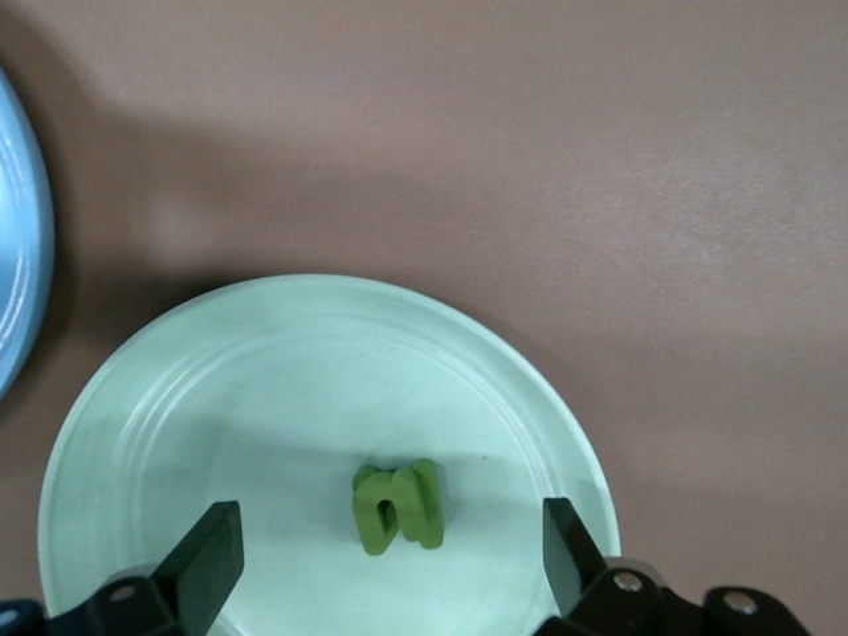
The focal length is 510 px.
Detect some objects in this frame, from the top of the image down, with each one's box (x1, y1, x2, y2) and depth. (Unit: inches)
- blue plate: [0, 72, 54, 396]; 6.8 in
- light green plate: [40, 276, 619, 636]; 7.3 in
- green letter toy: [352, 460, 444, 555]; 7.1 in

